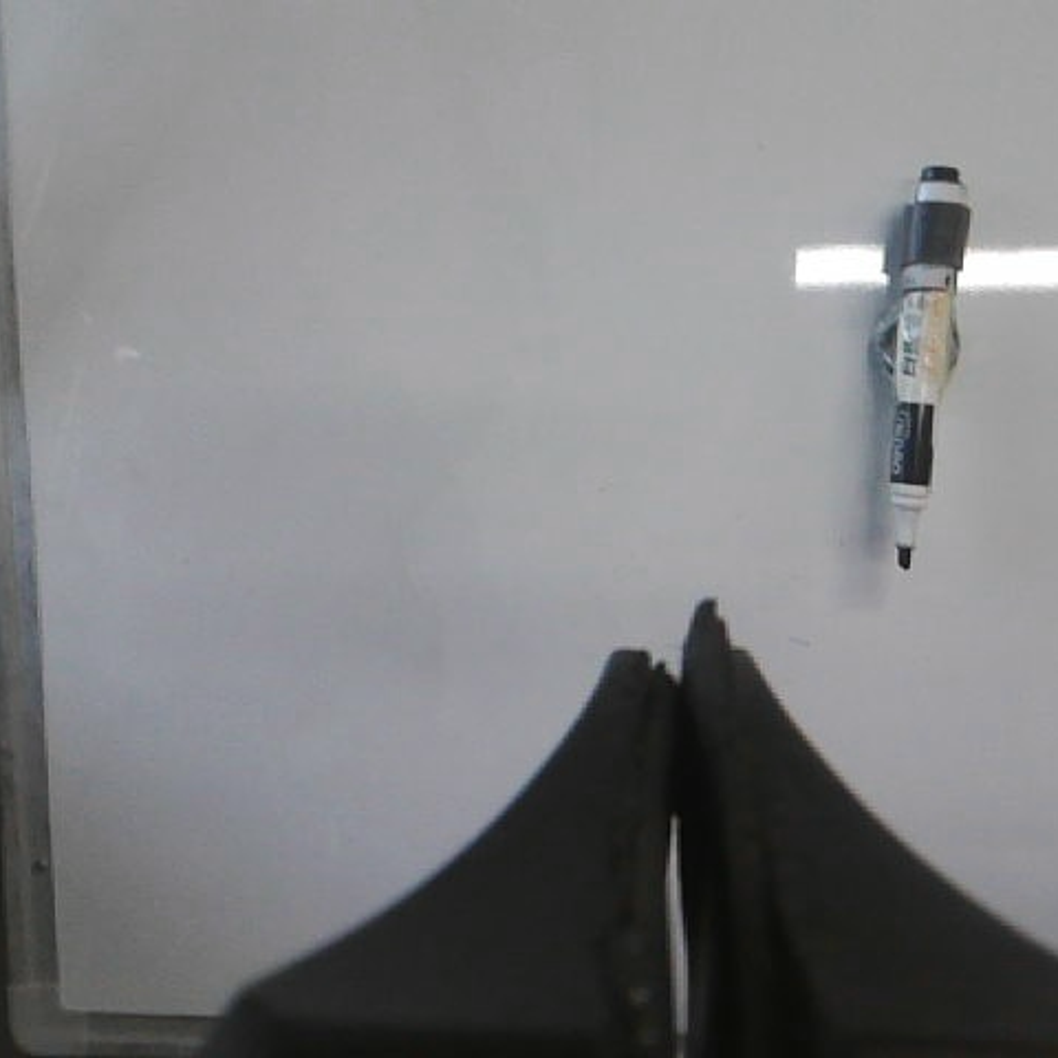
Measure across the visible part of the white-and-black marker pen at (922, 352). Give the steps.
Actual span ≈ 13.7 cm
Edge pixels: (900, 565), (942, 166)
Span in the image = sqrt((942 - 900)^2 + (565 - 166)^2) = 401 px
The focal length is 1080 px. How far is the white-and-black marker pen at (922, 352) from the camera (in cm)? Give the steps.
Depth = focal length * actual span / span in the image = 1080 * 13.7 / 401 = 36.9 cm
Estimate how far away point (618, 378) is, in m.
0.404
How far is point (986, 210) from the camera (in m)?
0.394
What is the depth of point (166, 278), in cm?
40.6
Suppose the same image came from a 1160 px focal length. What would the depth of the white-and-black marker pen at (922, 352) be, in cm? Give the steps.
Depth = focal length * actual span / span in the image = 1160 * 13.7 / 401 = 39.6 cm
